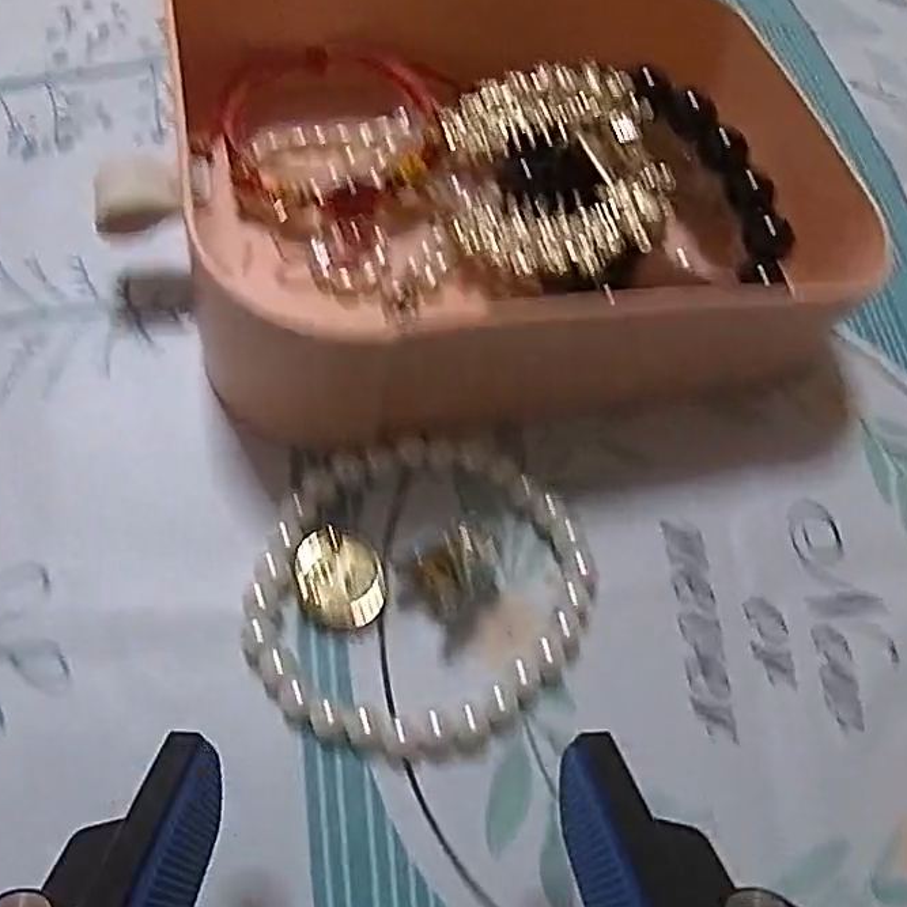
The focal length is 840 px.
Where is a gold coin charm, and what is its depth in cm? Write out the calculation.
Pixel: (339, 577)
Edges: (333, 527), (343, 631)
Size in pixels = √((343 - 333)² + (631 - 527)²) = 104 px
Physical size ≈ 2.3 cm
Depth = focal length × physical size / size in pixels = 840 × 2.3 / 104 = 18.6 cm
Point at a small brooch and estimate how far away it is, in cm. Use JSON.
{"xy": [450, 574], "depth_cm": 18.4}
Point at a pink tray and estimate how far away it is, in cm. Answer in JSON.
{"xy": [778, 150], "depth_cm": 21.8}
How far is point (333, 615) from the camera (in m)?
0.18
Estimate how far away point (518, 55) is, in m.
0.23
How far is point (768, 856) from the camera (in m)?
0.17
